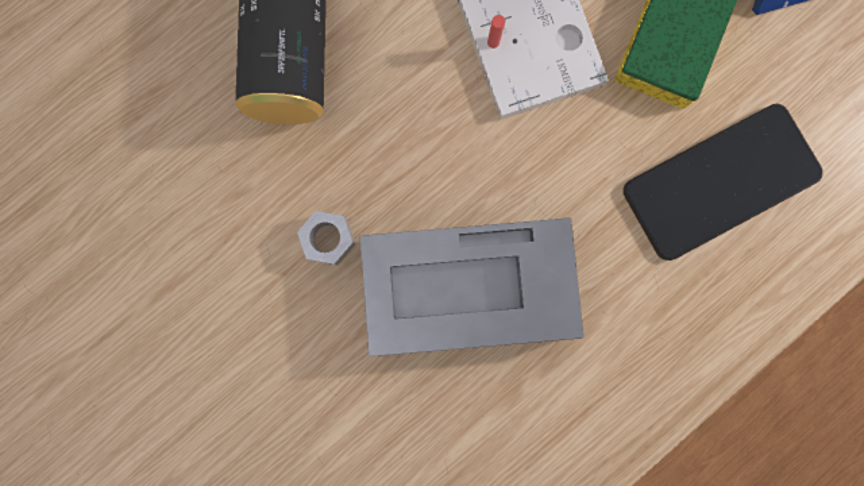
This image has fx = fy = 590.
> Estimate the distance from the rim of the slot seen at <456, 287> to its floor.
16 mm
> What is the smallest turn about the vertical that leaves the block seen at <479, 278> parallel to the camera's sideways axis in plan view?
5°
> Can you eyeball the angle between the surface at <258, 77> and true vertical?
76°
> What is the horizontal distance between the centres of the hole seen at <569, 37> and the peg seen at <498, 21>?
62 mm
